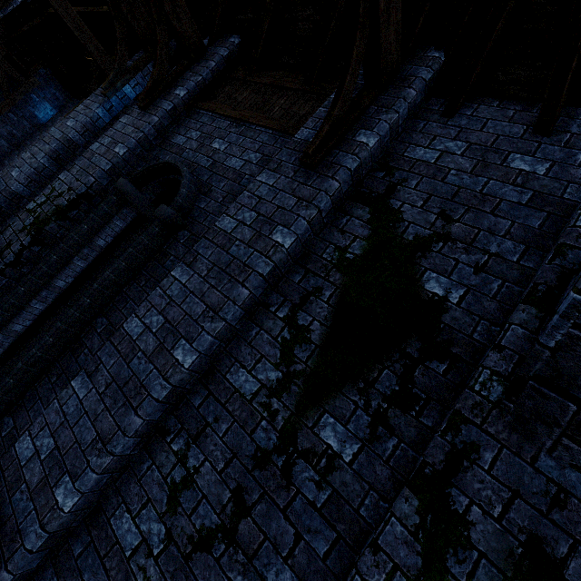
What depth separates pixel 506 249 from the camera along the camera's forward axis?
2516 millimetres

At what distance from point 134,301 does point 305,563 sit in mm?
3133

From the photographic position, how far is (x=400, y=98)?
10.9 ft

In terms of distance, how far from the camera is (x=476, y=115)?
3246mm

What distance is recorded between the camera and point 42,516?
245cm

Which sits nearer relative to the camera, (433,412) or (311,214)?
(433,412)

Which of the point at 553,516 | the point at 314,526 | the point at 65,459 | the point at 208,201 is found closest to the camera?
the point at 553,516

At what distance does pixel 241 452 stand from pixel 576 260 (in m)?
2.92

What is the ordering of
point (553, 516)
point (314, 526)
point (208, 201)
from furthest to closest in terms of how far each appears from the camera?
1. point (208, 201)
2. point (314, 526)
3. point (553, 516)

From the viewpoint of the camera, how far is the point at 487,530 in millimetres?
1604

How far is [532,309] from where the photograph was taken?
200 centimetres

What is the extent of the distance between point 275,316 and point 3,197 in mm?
6333

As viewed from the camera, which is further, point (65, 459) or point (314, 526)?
point (65, 459)

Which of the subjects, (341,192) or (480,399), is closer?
(480,399)

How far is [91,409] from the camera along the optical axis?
109 inches

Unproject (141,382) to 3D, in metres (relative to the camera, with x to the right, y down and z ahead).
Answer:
(-1.40, 0.86, 2.72)

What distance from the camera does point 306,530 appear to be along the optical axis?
6.86 feet

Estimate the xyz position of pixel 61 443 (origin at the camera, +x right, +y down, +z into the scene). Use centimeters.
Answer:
(-213, 142, 271)

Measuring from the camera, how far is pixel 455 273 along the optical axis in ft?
8.39

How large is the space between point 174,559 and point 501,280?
11.3ft

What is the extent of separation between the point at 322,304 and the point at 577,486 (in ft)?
6.52

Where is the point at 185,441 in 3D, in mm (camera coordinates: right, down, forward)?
(-956, 1378, 2648)

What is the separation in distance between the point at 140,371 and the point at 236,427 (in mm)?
1076
